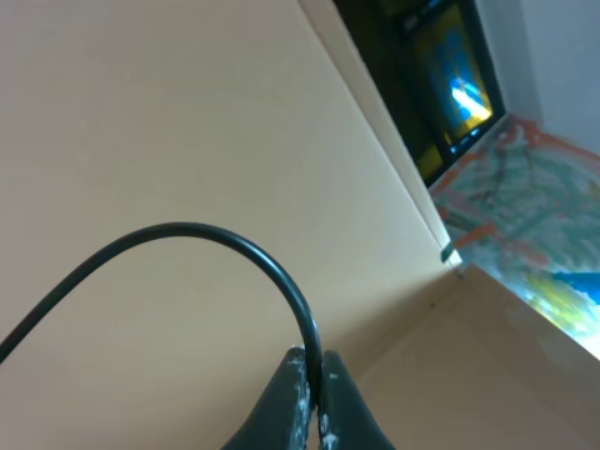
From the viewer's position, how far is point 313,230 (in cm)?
65.7

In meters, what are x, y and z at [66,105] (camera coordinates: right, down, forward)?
(-0.220, -0.113, 0.390)

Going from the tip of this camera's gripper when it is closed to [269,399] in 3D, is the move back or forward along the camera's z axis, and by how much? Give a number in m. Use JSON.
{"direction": "back", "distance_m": 0.027}

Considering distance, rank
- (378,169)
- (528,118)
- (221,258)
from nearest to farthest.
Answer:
1. (221,258)
2. (378,169)
3. (528,118)

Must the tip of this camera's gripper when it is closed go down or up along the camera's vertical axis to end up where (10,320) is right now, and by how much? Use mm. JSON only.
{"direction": "down", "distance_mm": 78}

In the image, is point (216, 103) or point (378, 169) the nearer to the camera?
point (216, 103)

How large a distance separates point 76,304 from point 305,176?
341 mm

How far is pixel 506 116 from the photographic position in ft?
9.69

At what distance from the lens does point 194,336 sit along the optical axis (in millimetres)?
654

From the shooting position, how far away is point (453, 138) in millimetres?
2964

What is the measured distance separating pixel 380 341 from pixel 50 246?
749 mm

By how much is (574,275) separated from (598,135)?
2.845ft

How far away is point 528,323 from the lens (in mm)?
878

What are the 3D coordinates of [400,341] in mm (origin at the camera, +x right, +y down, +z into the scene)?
(251, 291, 997)

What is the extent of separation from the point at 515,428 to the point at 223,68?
85.8 centimetres

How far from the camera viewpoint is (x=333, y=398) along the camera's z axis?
0.07 metres

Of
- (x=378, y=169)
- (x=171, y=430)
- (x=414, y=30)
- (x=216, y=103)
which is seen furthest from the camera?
(x=414, y=30)

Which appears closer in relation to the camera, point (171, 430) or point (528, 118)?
point (171, 430)

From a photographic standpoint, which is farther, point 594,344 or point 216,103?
point 594,344

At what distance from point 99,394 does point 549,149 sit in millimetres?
2953

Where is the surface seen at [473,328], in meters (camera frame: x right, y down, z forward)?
(0.408, 0.243, 0.934)

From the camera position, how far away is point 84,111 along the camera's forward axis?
15.74 inches

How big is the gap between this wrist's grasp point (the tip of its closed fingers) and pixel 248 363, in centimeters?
71.4

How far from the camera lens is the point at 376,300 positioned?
87.2 cm

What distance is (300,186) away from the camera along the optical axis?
59.2cm

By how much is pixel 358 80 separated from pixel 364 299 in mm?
463

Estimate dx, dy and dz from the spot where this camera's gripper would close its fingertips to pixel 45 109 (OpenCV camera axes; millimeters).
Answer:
(-239, -141, 288)
